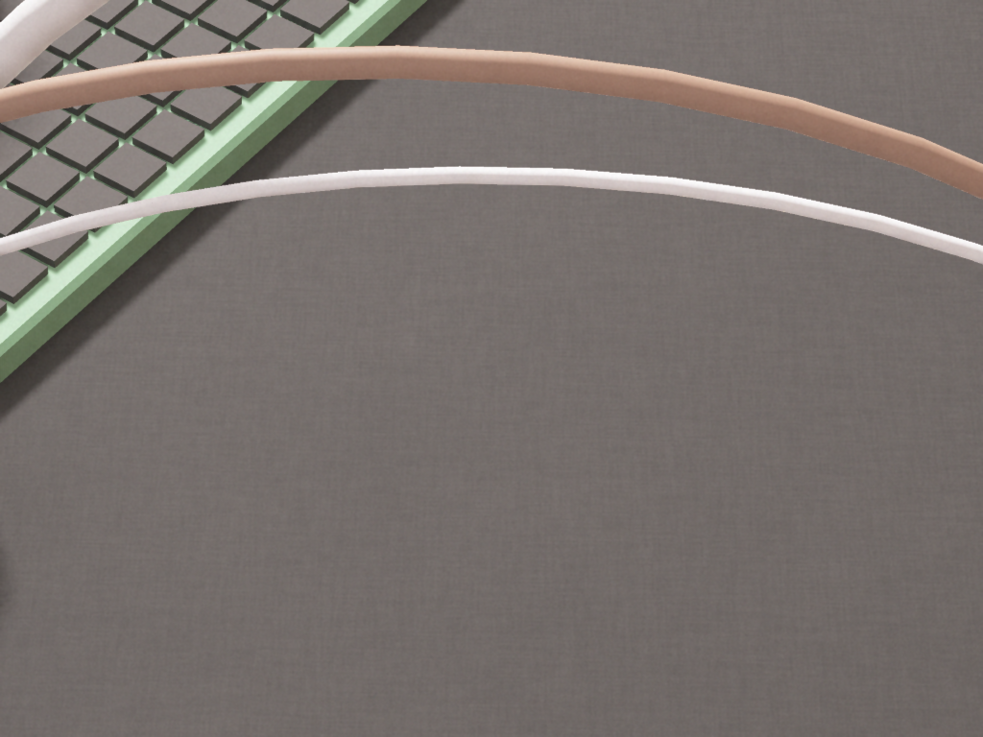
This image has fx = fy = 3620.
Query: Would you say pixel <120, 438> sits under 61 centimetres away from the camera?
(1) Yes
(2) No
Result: 2
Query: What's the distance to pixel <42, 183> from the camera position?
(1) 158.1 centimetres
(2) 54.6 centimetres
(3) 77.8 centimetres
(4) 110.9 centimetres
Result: 4
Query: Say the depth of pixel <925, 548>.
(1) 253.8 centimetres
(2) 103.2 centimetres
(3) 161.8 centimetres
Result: 2
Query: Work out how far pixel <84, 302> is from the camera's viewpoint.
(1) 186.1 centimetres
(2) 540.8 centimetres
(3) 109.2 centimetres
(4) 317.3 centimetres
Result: 3
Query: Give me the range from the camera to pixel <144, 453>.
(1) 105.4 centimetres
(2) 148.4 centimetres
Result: 1
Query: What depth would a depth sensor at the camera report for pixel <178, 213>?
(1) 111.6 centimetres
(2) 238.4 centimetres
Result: 1
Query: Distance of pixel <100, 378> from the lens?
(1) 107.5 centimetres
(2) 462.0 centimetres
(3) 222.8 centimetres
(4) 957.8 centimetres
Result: 1
